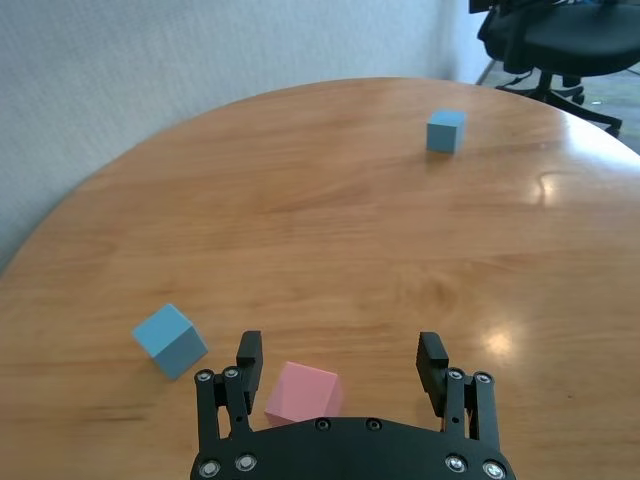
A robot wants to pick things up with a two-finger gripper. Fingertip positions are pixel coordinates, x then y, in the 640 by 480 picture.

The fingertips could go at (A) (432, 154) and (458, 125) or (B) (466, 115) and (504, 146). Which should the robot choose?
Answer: A

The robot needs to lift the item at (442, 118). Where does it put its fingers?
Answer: [[421, 135], [471, 142]]

